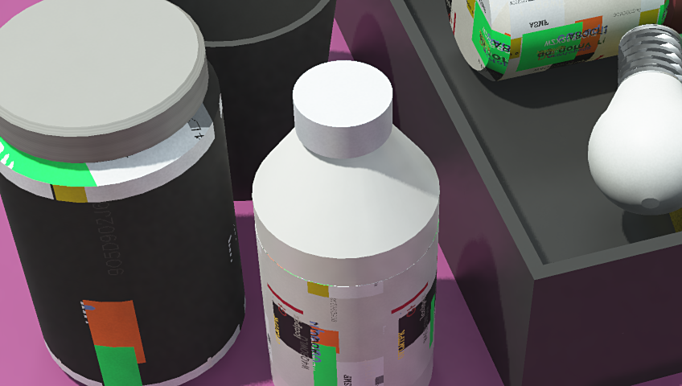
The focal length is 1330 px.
- Report the depth value at the jar located at (120, 189).
- ~0.408 meters.
- Can you measure the bottle located at (347, 238) to the spot at pixel (422, 181)?
- ~0.032 meters.
- How far back from the lens is the spot at pixel (121, 317)?
- ~0.450 meters.
- How far away does the bottle located at (347, 238) sit from the point where this was shot?
- ~0.407 meters.
- depth from camera for the spot at pixel (422, 181)
- ~0.420 meters.
- Which one is deeper in the image, the spot at pixel (576, 105) or the bulb located at (642, 125)?
- The spot at pixel (576, 105).
- Which is the far one, the spot at pixel (141, 114) or the spot at pixel (642, 173)?
- The spot at pixel (642, 173).
- Which lies at the greater depth: the spot at pixel (119, 83) or the spot at pixel (6, 242)?
- The spot at pixel (6, 242).
